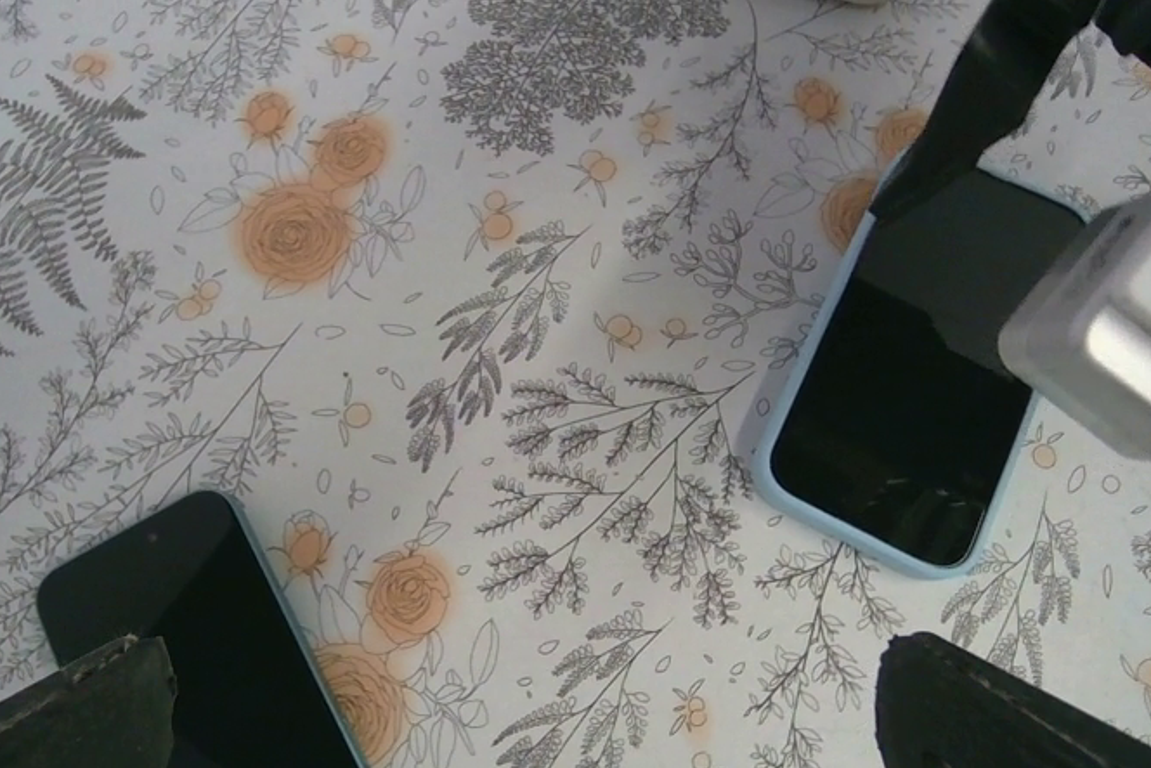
The distance between the lens and the light blue case at column 910, row 566 is 9 in.
The phone at column 890, row 444 is approximately 3 in in width.
The z-distance from the camera to the phone at column 890, row 444 is 10 in.
